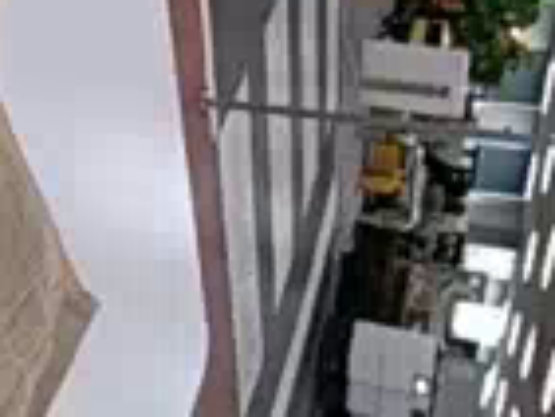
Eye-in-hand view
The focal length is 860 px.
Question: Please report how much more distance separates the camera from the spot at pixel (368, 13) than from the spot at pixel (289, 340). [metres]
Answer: 1.89 m

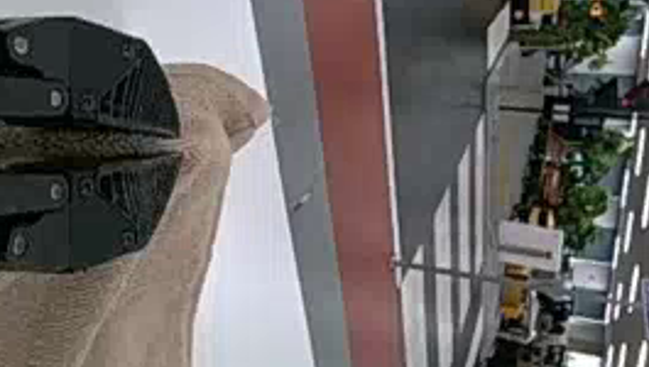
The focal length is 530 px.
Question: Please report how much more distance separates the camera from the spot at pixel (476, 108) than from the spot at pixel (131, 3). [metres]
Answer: 5.63 m

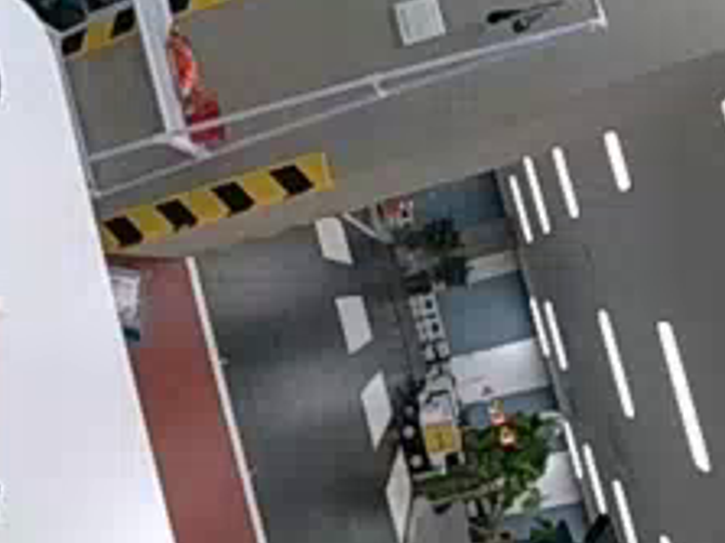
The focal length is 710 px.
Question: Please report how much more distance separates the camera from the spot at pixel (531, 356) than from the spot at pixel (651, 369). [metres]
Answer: 5.25 m

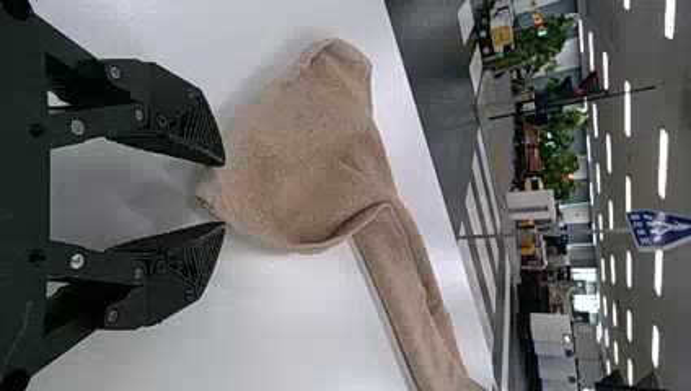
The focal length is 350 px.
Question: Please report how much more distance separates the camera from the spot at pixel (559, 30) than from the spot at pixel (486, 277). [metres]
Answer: 2.59 m

